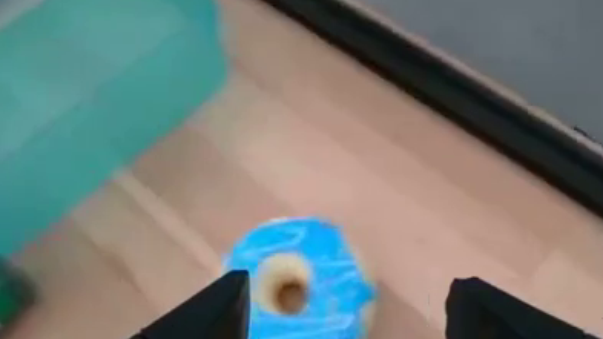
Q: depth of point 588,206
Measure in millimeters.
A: 258
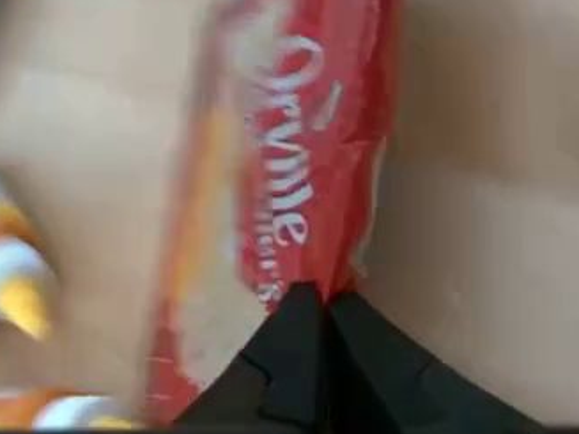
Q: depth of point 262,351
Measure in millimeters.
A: 75
